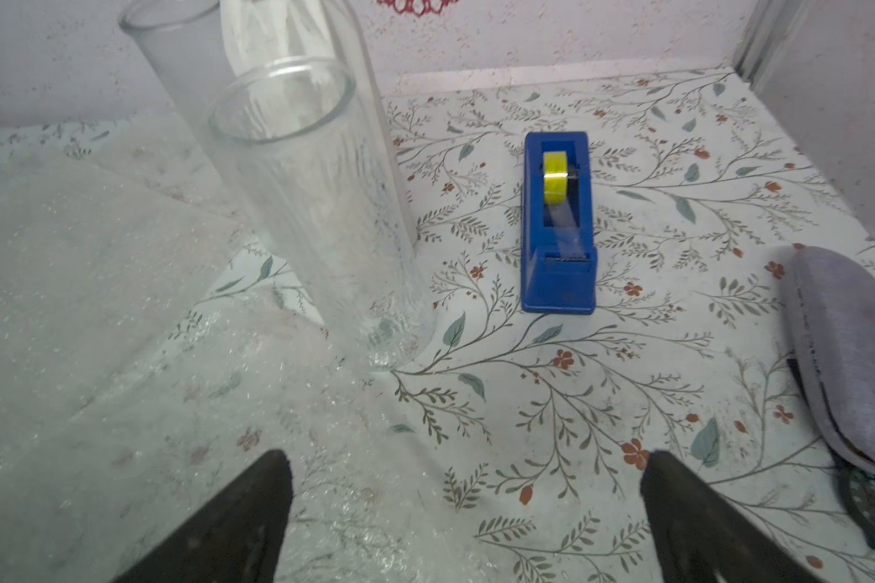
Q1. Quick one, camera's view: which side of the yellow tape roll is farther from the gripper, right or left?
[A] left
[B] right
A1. [B] right

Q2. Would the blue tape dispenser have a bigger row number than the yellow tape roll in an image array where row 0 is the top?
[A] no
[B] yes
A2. [B] yes

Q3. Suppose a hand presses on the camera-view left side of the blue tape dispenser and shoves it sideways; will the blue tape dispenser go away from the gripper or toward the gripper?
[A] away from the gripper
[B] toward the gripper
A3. [A] away from the gripper

